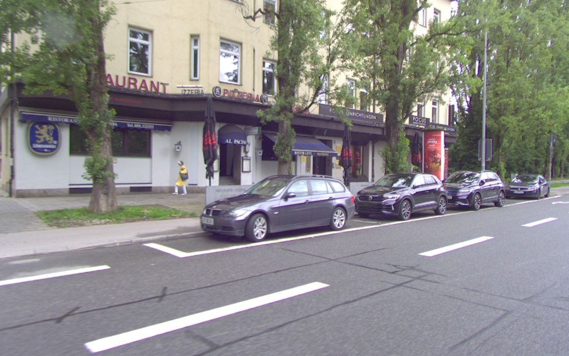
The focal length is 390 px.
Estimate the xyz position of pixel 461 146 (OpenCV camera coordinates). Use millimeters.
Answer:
(20033, -3470, 44808)

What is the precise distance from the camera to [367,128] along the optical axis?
28.4 m

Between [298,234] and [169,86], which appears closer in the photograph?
[298,234]

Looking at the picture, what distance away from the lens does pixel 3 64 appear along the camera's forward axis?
33.6 ft

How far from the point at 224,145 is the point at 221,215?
1515 cm

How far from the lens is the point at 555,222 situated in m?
11.8

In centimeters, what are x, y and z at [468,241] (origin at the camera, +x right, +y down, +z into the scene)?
(401, 133, 864)

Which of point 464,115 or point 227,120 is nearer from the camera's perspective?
point 227,120

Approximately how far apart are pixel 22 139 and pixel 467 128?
4356 cm

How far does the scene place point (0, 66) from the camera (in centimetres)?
1094

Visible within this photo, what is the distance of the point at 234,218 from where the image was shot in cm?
831

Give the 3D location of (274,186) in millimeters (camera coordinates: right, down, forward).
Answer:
(-283, 224, 10857)

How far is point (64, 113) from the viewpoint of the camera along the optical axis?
16.2 m

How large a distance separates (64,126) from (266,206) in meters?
12.4

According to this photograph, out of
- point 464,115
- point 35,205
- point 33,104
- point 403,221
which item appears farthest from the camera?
point 464,115

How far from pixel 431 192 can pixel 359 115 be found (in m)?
15.1

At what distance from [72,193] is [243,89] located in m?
9.84

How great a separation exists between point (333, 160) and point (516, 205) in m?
12.4

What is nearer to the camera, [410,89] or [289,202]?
[289,202]

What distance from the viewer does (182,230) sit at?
9612mm

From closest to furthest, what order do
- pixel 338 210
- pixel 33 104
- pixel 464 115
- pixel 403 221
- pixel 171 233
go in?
pixel 171 233 < pixel 338 210 < pixel 403 221 < pixel 33 104 < pixel 464 115

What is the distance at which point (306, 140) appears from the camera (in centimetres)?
2458

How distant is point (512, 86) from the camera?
104ft
